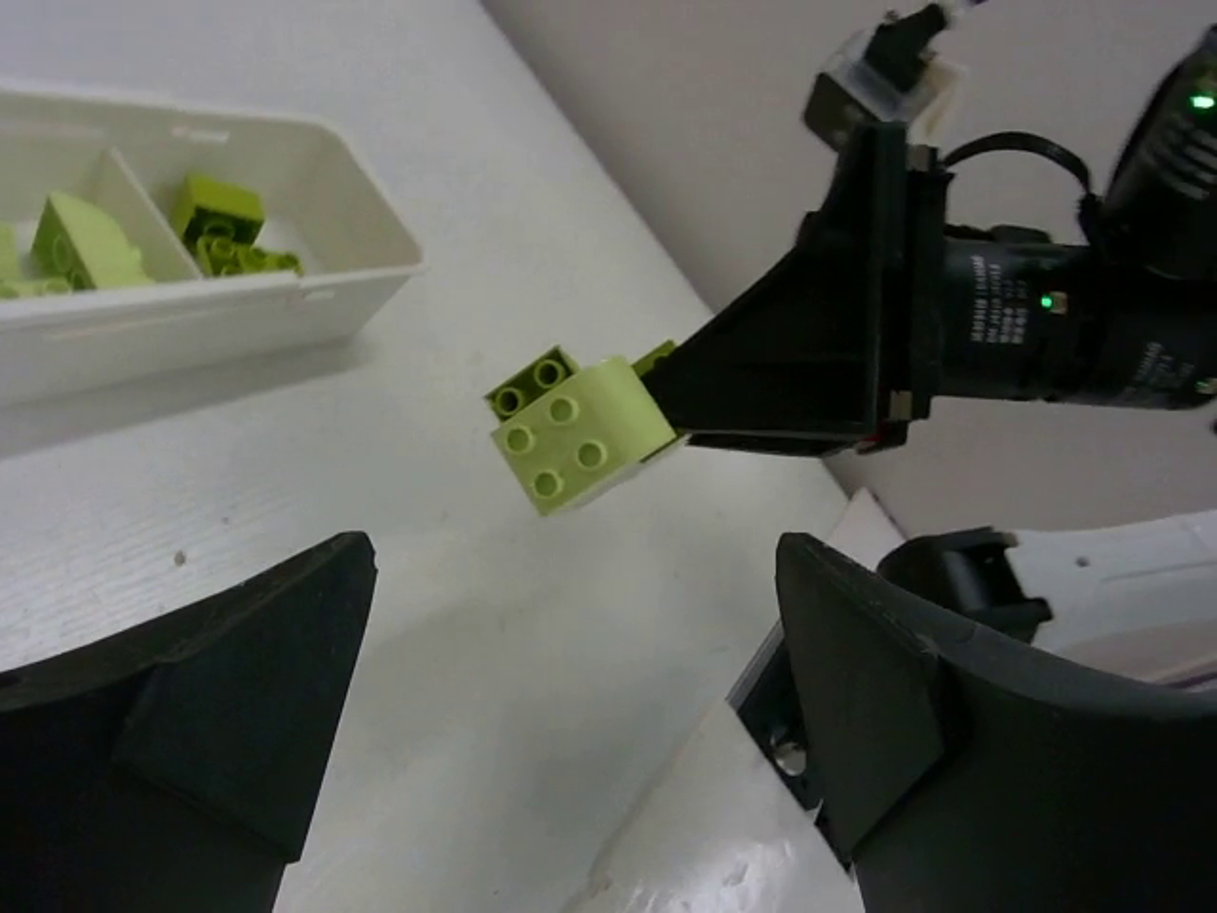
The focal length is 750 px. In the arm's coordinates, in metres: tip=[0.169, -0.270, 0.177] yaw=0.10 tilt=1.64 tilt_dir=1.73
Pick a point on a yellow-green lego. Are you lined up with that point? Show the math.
Yellow-green lego: pixel (584, 436)
Going straight down, the gripper lands at: (262, 802)
Gap right in the image: about 0.022 m
Gap up in the image: about 0.071 m
Image right, in the arm's axes = (cos(yaw), sin(yaw)) = (cos(0.10), sin(0.10)) = (0.995, 0.100)
Image up, in the arm's axes = (-sin(yaw), cos(yaw)) = (-0.100, 0.995)
Move = gap right * image right + gap up * image up = 0.022 * (0.995, 0.100) + 0.071 * (-0.100, 0.995) = (0.015, 0.073) m
Goal = tip + move = (0.169, -0.270) + (0.015, 0.073) = (0.184, -0.197) m
Distance to move = sqrt(0.015^2 + 0.073^2) = 0.075 m
Lined up (within 0.02 m)? 0.075 >= 0.02, so no
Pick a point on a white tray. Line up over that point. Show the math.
White tray: pixel (120, 153)
Going straight down, the gripper lands at: (262, 802)
Gap right in the image: about -0.147 m
Gap up in the image: about 0.212 m
Image right, in the arm's axes = (cos(yaw), sin(yaw)) = (cos(0.10), sin(0.10)) = (0.995, 0.100)
Image up, in the arm's axes = (-sin(yaw), cos(yaw)) = (-0.100, 0.995)
Move = gap right * image right + gap up * image up = -0.147 * (0.995, 0.100) + 0.212 * (-0.100, 0.995) = (-0.167, 0.196) m
Goal = tip + move = (0.169, -0.270) + (-0.167, 0.196) = (0.002, -0.074) m
Distance to move = sqrt((-0.167)^2 + 0.196^2) = 0.257 m
Lined up before the move (within 0.02 m)? 0.257 >= 0.02, so no
